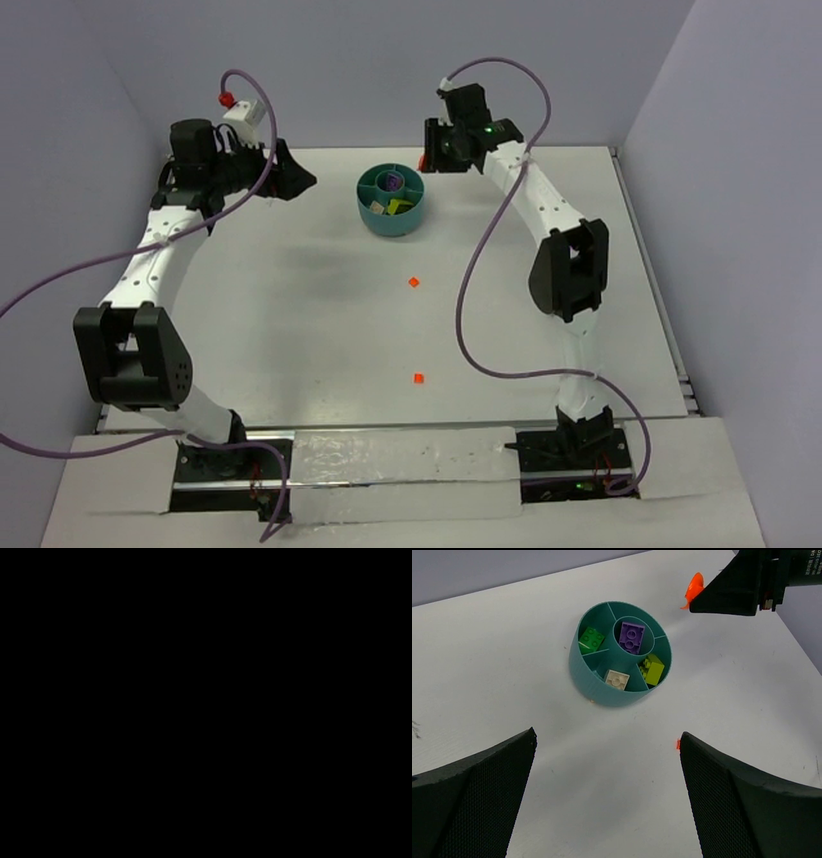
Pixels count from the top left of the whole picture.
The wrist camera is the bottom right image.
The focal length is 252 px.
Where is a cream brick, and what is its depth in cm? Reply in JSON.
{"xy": [617, 678], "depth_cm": 36.4}
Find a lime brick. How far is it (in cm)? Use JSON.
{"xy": [652, 669], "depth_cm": 34.6}
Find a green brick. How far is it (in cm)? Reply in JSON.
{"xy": [592, 640], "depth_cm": 39.5}
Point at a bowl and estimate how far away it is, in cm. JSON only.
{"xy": [605, 696], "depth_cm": 36.4}
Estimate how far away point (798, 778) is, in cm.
53.1
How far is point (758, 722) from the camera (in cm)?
53.8
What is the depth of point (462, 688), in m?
0.351
